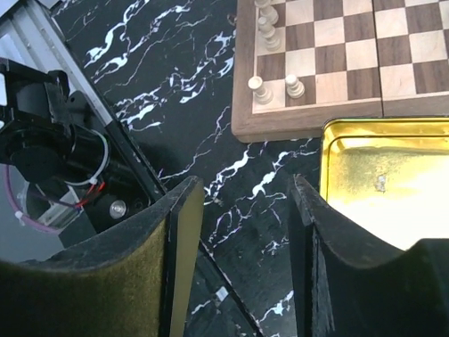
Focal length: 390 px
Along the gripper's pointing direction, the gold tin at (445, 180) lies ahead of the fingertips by 0.098 meters.
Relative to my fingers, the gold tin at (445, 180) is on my right.
